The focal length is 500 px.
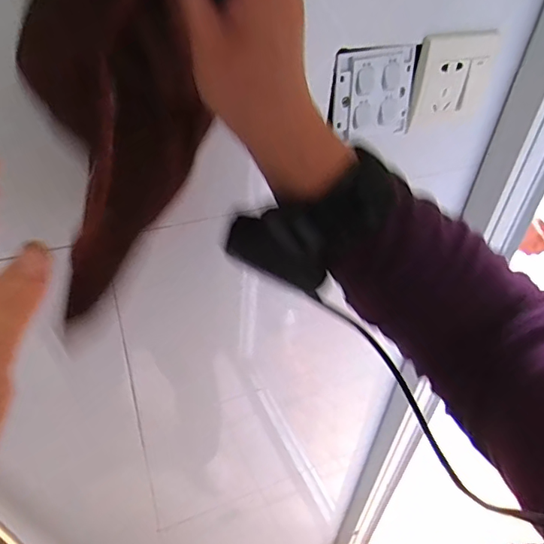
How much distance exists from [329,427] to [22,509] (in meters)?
1.205

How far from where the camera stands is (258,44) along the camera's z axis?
222 millimetres

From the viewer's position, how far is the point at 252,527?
1.338 metres

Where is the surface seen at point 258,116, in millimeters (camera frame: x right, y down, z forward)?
(-6, -74, 241)

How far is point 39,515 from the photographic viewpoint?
0.684 metres

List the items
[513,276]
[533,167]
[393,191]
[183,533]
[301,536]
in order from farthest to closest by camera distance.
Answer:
[301,536] → [183,533] → [533,167] → [513,276] → [393,191]

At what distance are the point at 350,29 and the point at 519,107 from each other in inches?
23.98

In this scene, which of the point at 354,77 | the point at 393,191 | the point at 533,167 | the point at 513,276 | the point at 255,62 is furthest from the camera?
the point at 533,167

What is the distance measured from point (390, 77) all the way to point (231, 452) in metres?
1.330

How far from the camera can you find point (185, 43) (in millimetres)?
226

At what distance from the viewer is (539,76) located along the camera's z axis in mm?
507

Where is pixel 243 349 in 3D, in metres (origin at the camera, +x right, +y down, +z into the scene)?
(-0.102, 0.279, 1.794)

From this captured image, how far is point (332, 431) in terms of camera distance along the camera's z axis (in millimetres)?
1710

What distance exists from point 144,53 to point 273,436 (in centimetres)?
153.1

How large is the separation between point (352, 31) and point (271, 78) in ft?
2.972

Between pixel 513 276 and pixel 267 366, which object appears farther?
pixel 267 366

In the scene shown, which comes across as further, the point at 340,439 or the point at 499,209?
the point at 340,439

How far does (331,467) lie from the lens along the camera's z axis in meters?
1.571

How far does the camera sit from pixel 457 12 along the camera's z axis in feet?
2.317

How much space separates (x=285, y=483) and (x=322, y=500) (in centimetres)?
12.0

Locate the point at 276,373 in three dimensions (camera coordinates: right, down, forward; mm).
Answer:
(18, 369, 1797)

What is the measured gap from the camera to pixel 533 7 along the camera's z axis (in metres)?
0.498

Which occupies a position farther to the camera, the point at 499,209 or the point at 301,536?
the point at 301,536
